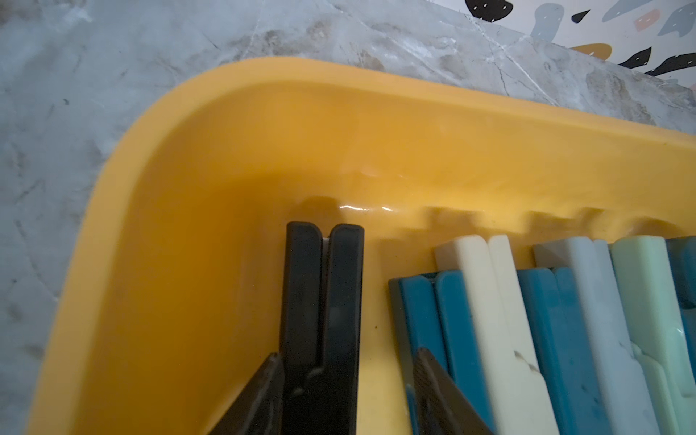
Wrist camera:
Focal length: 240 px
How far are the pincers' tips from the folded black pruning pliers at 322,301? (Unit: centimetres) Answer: 2.5
